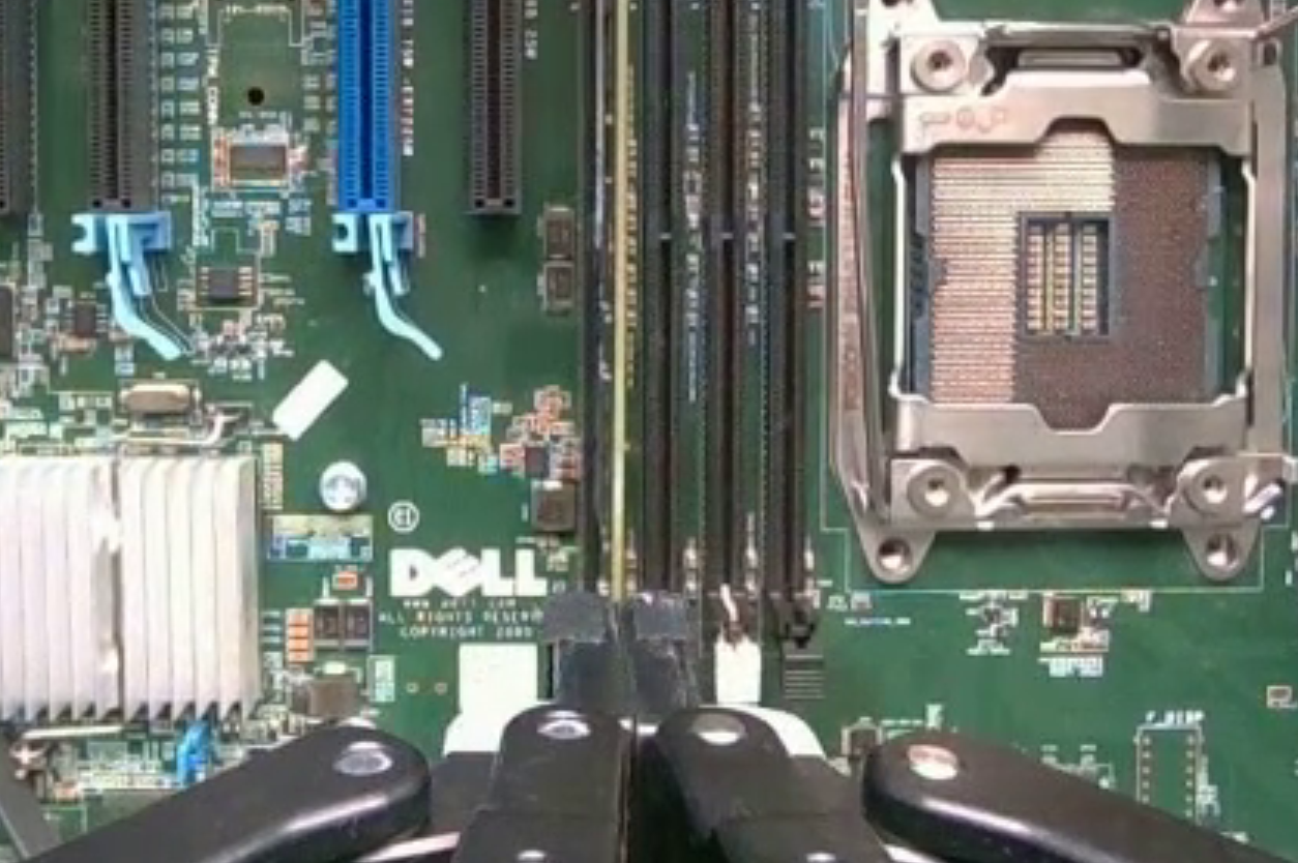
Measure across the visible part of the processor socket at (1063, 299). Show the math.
Actual size ≈ 8.3 cm
Edge pixels: (1063, 26), (1063, 529)
Size in the image = 529 - 26 = 503 px
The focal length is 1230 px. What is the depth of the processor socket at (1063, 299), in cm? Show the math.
Distance from the camera = focal length × actual size / size in the image = 1230 × 8.3 / 503 = 20.3 cm
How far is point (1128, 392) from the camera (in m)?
0.203
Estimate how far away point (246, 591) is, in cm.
20.1
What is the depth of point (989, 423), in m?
0.201
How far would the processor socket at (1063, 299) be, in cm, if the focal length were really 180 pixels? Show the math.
Distance from the camera = focal length × actual size / size in the image = 180 × 8.3 / 503 = 3.0 cm
